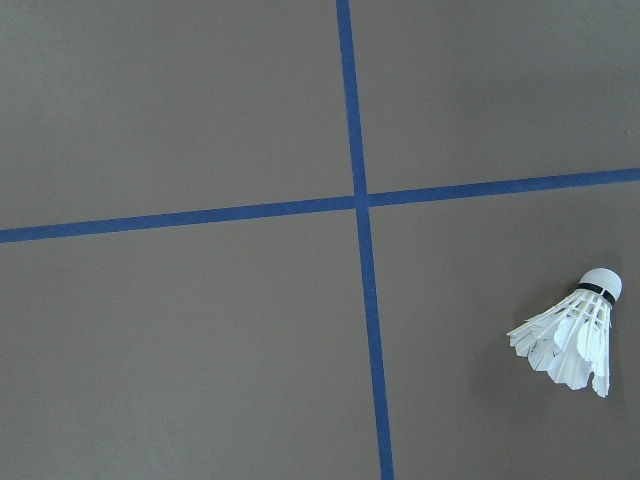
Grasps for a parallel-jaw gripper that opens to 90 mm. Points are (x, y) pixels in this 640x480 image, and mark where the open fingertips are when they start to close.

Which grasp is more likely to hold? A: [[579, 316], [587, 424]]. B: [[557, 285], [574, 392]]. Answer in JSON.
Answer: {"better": "B", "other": "finger_hits_object"}

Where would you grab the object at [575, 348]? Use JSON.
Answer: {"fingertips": [[509, 323], [615, 334]]}

